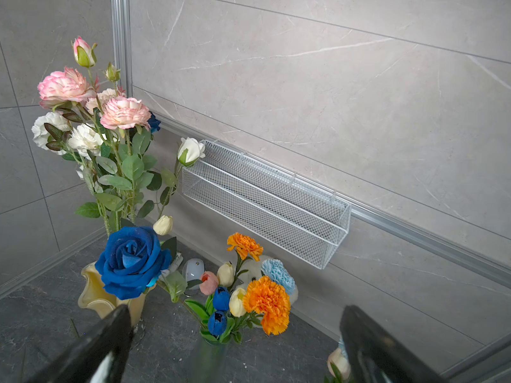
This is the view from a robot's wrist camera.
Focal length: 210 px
Quick check: fingertips to the pale blue carnation seen at (278, 270), along the approach axis, how far (inches)? Roughly is fine. Answer in JSON.
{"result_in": 9}
Give me the side offset to the pale blue carnation seen at (278, 270), measured from the fingertips. (Unit: inches) Roughly is fine. Answer in JSON. Positive means right.
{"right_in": 3}
